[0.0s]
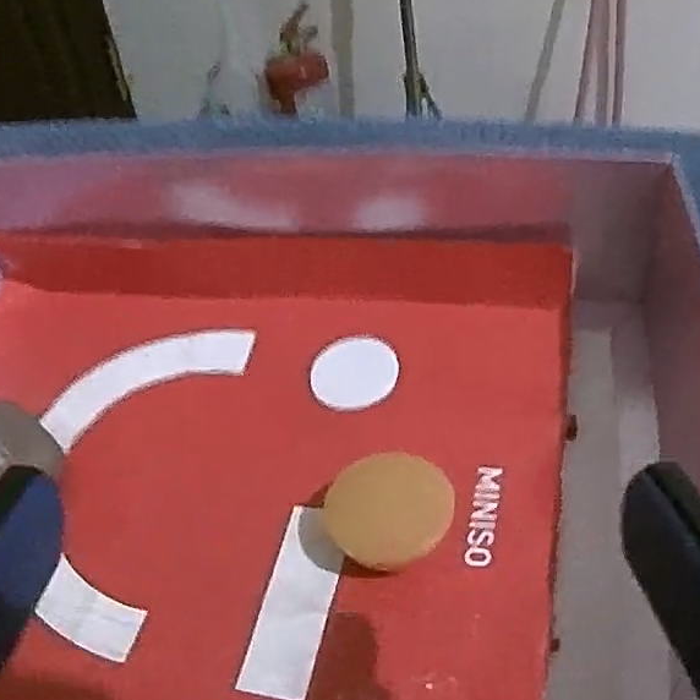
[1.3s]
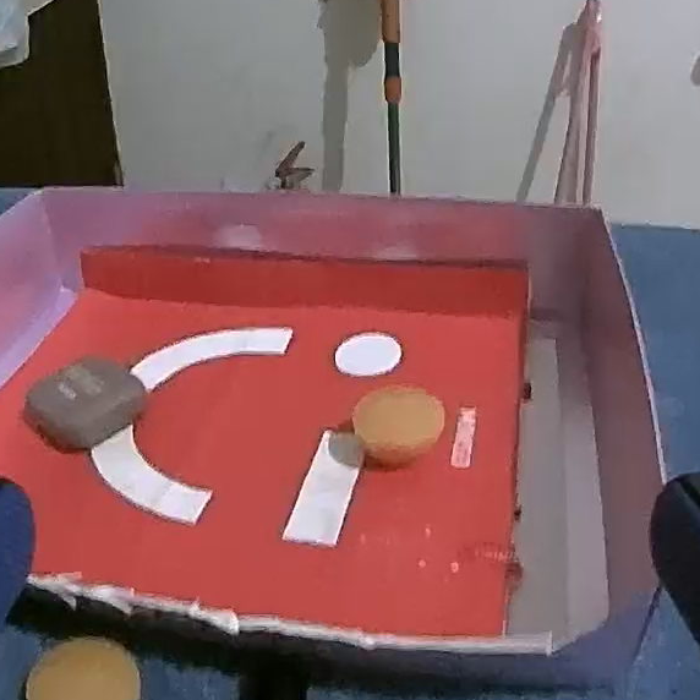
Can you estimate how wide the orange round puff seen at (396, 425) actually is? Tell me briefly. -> Maybe 4 centimeters.
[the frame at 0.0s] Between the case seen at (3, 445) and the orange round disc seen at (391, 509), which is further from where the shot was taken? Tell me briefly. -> The case is more distant.
